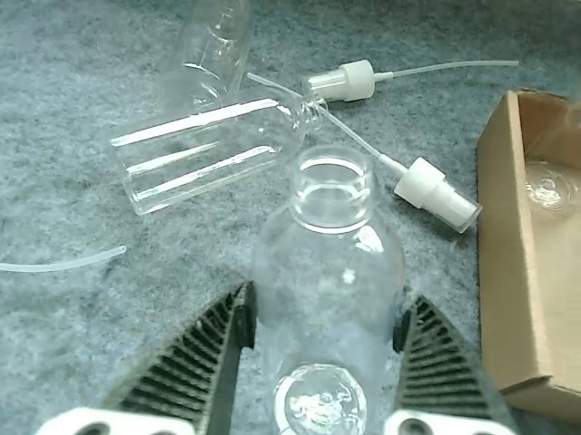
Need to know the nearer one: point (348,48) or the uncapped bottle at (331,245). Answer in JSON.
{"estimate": "uncapped bottle at (331,245)"}
